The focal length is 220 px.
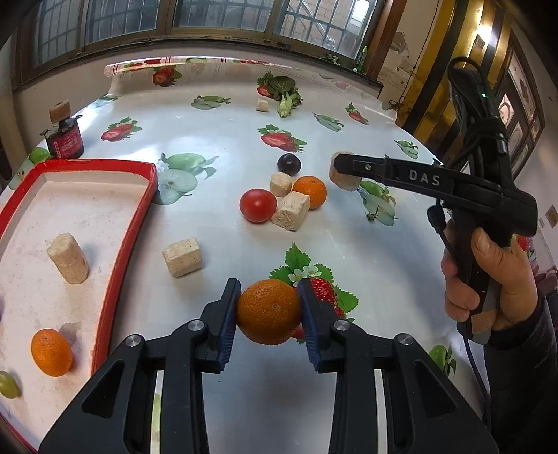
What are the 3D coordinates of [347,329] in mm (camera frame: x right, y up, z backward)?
(32, -40, -76)

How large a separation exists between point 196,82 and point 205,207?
412 millimetres

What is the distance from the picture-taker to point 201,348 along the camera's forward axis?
7.1cm

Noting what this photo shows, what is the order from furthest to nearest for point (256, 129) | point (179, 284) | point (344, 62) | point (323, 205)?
point (344, 62), point (256, 129), point (323, 205), point (179, 284)

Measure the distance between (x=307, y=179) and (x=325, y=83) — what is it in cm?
44.5

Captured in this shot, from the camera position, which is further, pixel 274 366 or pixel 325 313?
pixel 274 366

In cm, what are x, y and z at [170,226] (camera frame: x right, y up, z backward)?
(-8.8, 0.2, -17.9)

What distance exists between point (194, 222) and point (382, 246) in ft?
0.670

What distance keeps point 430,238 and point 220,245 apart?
0.301 meters

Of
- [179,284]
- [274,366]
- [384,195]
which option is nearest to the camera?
[274,366]

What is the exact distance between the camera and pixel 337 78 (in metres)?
1.027

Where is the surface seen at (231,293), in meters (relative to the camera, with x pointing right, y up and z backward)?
(-0.019, -0.033, -0.106)

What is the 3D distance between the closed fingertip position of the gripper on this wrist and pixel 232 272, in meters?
0.046

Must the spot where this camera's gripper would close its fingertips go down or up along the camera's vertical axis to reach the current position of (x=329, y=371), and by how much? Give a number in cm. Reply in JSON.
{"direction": "down", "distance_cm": 2.0}

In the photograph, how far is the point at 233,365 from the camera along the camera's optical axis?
0.122m

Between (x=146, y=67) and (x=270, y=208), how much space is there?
42.9 centimetres

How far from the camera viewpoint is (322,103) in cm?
50.4

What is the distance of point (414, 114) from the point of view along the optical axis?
1.059m

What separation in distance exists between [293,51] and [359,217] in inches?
45.94

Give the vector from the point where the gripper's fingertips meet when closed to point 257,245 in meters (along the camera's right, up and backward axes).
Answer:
(-0.009, 0.020, -0.057)

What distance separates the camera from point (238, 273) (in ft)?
0.548

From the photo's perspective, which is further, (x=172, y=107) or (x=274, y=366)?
(x=172, y=107)

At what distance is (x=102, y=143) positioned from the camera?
236 mm

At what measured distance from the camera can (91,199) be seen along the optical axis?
170 mm

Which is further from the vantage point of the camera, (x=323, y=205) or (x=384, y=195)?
(x=384, y=195)

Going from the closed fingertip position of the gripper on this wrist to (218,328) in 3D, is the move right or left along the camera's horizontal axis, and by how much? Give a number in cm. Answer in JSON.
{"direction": "left", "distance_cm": 2.0}

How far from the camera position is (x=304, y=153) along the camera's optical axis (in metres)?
0.307
